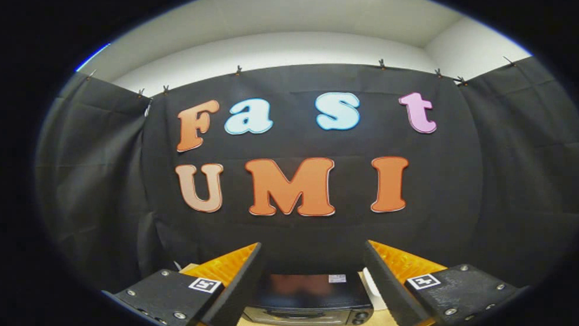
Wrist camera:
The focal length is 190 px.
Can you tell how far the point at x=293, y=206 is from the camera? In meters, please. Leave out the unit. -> 0.834
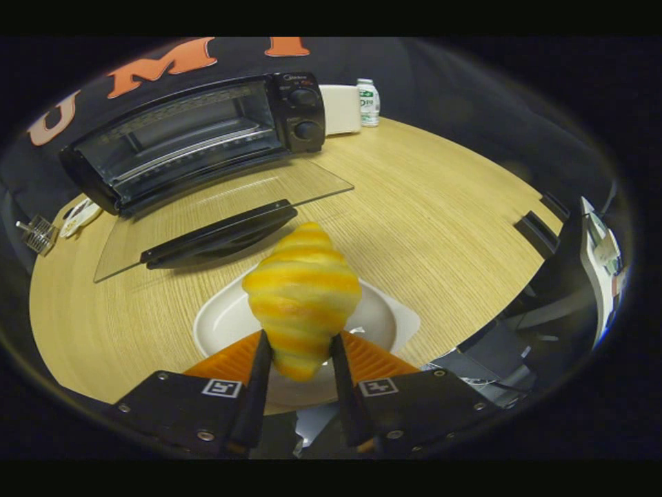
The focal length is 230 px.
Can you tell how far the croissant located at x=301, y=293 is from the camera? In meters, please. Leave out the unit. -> 0.108
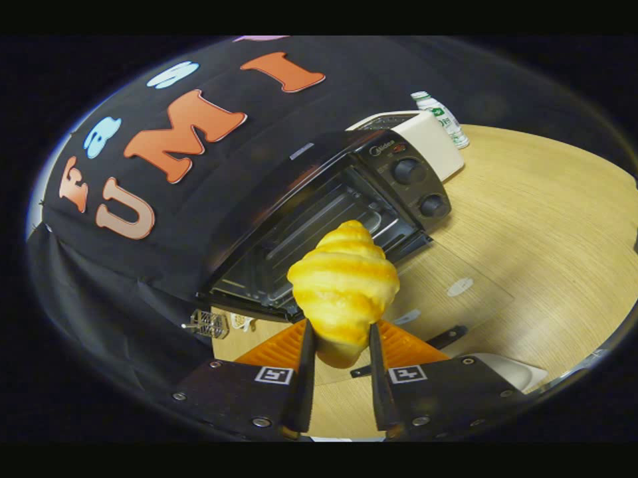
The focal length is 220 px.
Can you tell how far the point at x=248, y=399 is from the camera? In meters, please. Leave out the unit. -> 0.051
